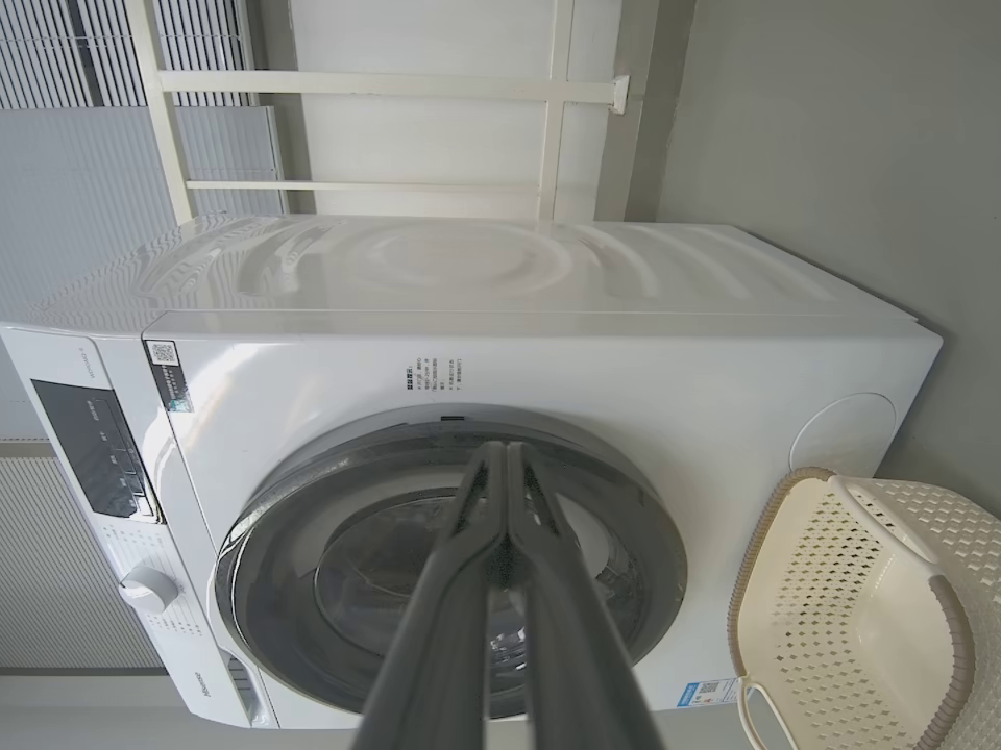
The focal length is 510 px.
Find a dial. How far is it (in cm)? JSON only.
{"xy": [146, 590], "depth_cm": 50.2}
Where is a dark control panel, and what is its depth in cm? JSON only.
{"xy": [97, 447], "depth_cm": 43.8}
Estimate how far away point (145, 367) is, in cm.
39.3
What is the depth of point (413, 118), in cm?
109.1
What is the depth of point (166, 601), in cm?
51.7
